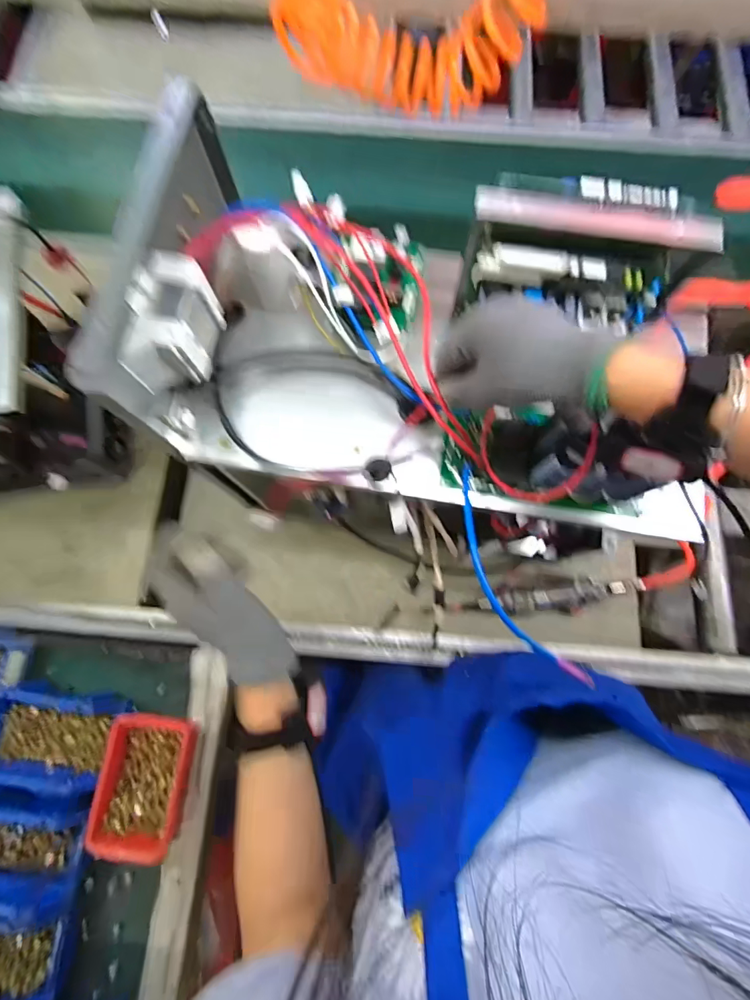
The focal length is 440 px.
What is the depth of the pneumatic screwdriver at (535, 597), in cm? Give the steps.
Edges: (449, 606), (642, 591)
Real span across the line of sight ≈ 27.8 cm
Apparent span = √((642 - 449)² + (606 - 591)²) = 194 px
Distance = focal length × real span / apparent span = 440 × 27.8 / 194 = 63.1 cm
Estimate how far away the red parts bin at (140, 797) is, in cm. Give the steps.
Edges: (155, 715), (124, 864)
Real span across the line of sight ≈ 19.2 cm
Apparent span = √((155 - 124)² + (864 - 715)²) = 152 px
Distance = focal length × real span / apparent span = 440 × 19.2 / 152 = 55.6 cm
